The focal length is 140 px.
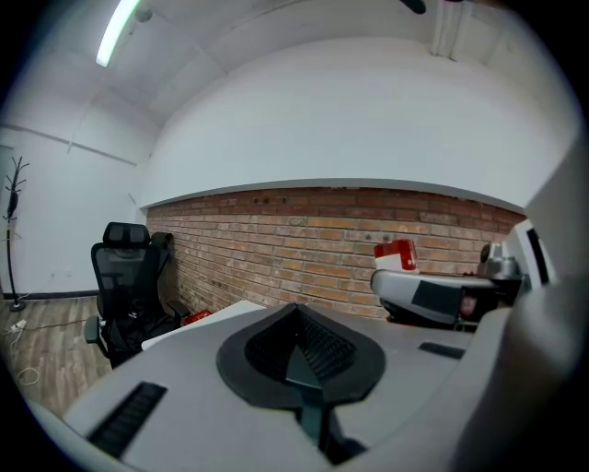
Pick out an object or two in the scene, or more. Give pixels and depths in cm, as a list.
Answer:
- small bottle (395, 253): 11.7 cm

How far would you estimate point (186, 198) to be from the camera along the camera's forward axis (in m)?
1.05

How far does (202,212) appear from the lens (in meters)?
1.03

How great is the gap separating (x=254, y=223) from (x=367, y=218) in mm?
630

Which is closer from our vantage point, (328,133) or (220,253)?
(328,133)

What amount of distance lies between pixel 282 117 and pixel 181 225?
1.29 m

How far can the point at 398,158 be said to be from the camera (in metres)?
0.45

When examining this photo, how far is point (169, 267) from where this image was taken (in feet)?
3.98

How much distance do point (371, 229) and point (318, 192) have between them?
12.62 inches

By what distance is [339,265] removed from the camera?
2.115ft

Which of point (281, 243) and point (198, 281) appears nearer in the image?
point (281, 243)

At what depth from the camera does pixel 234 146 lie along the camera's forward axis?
0.76 metres

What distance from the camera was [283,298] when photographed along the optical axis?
73.0cm

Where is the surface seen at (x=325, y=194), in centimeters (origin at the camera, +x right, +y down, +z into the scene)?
(15.9, -21.2, 68.9)

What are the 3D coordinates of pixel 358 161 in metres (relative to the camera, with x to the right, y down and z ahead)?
(0.266, -0.309, 0.507)

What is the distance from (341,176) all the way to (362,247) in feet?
1.10

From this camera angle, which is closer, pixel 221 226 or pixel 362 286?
pixel 362 286

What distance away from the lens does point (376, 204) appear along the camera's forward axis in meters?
0.60
